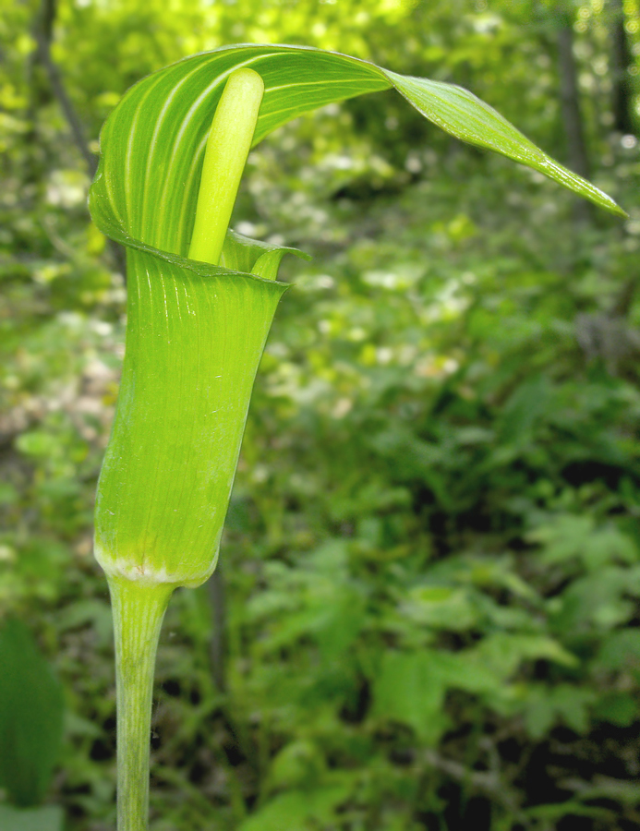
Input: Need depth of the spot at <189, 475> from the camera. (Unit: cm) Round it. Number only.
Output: 15
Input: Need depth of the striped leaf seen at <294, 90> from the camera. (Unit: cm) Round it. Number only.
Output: 16
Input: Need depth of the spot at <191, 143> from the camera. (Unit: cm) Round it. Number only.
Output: 16
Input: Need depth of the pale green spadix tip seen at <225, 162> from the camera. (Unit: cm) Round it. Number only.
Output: 15
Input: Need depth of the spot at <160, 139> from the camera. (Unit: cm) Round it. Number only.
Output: 16
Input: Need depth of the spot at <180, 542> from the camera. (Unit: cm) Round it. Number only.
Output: 15
